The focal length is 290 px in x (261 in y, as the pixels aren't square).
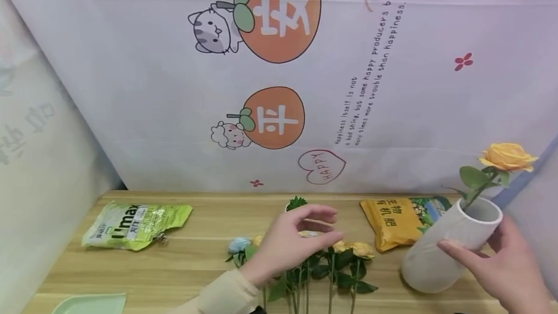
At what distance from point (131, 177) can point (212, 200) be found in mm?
220

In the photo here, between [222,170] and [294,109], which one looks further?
[222,170]

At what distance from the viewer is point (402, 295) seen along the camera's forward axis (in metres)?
0.553

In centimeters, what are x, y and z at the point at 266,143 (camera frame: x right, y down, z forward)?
(-2.7, -3.3, 62.8)

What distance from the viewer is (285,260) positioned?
1.312 ft

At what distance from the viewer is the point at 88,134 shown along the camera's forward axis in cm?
62.6

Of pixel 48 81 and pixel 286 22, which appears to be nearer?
pixel 286 22

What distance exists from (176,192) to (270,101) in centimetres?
41.1

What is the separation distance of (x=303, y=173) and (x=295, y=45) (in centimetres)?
33.8

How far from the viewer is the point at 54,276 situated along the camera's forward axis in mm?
571

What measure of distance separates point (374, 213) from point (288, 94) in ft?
1.220

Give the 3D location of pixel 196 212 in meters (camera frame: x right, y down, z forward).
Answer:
(-0.206, 0.153, 0.711)

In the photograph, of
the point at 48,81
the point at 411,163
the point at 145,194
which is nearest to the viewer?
the point at 48,81

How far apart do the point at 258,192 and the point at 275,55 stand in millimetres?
425

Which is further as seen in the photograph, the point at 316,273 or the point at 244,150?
the point at 244,150

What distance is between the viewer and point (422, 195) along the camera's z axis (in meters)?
0.779

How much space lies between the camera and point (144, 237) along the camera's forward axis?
0.624 m

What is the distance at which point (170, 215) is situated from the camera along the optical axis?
26.30 inches

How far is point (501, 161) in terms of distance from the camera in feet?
1.250

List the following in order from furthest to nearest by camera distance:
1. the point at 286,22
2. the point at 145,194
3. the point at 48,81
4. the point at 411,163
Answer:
1. the point at 145,194
2. the point at 411,163
3. the point at 48,81
4. the point at 286,22

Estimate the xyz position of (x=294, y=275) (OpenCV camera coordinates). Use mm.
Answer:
(29, 251, 539)

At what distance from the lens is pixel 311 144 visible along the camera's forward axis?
0.635m

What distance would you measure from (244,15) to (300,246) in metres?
0.388
